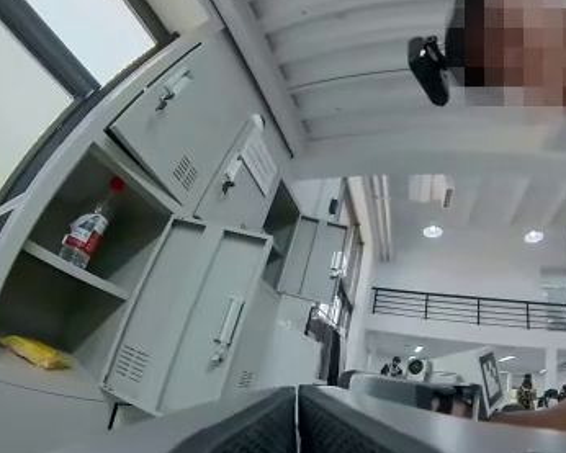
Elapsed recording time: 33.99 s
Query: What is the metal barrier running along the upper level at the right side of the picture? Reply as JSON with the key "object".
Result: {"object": "railing"}
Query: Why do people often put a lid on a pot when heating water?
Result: A lid traps heat, so the water boils sooner.
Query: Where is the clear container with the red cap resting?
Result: On a locker shelf
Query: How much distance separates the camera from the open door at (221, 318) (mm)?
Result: That's 463 mm.
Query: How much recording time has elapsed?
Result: 33.99 s
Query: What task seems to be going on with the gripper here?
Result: Handling items in a locker
